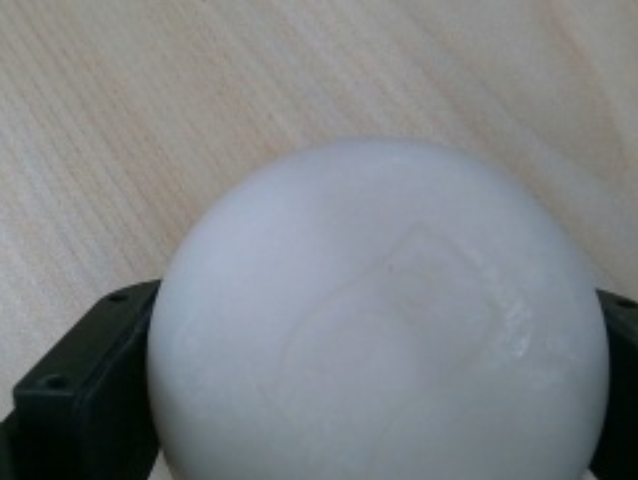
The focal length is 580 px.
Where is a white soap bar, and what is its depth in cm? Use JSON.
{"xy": [378, 354], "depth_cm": 6.7}
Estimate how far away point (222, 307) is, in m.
0.07
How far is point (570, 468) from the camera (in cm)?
7.1
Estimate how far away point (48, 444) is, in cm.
6.5
